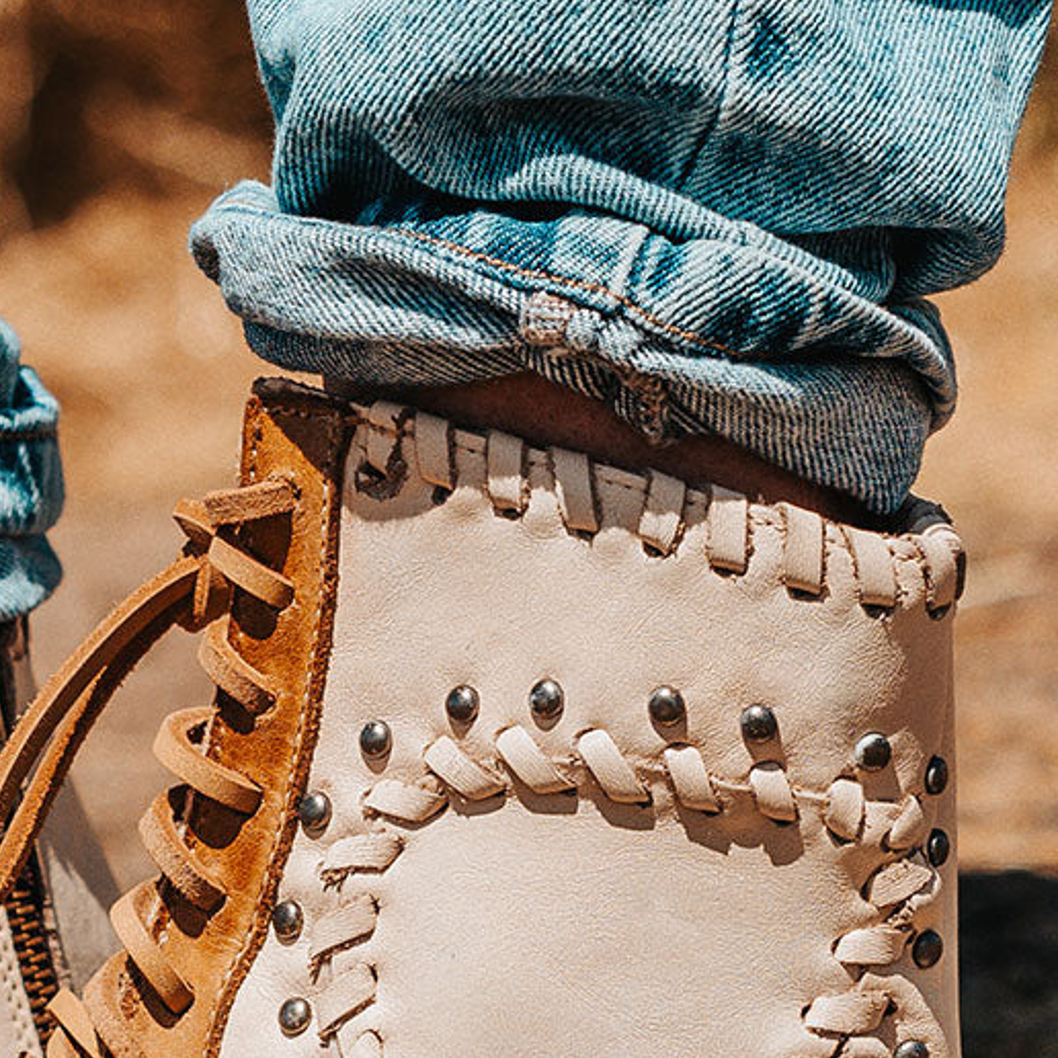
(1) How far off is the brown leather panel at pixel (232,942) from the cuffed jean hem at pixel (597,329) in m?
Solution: About 0.121 m
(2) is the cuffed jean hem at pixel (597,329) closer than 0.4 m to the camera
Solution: No
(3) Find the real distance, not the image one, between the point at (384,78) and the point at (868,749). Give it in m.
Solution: About 0.125 m
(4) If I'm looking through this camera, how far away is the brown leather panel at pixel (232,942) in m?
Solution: About 0.683 m
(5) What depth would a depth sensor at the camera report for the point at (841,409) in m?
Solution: About 0.640 m
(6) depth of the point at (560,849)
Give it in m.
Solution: About 0.662 m
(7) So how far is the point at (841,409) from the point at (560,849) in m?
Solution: About 0.081 m
